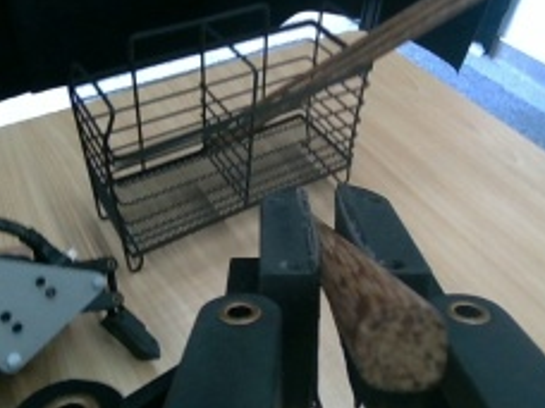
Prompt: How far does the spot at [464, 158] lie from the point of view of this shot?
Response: 51.2 cm

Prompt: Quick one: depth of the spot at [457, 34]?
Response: 143.5 cm

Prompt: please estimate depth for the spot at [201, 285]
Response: 38.9 cm

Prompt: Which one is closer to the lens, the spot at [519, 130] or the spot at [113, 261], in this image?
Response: the spot at [113, 261]

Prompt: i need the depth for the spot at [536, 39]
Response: 176.5 cm

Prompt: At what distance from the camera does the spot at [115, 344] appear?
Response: 35.1 cm

